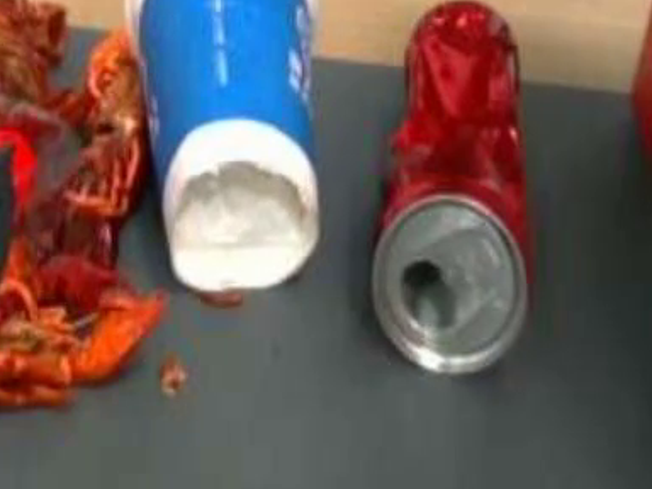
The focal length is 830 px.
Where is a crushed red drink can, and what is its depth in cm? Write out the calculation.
Location: (454, 233)
Edge pixels: (387, 186), (525, 186)
Apparent size = 525 - 387 = 138 px
Actual size: about 5.2 cm
Depth = focal length * actual size / apparent size = 830 * 5.2 / 138 = 31.3 cm
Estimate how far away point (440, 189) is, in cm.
28.5
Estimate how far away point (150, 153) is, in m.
0.37
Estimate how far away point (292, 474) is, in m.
0.27
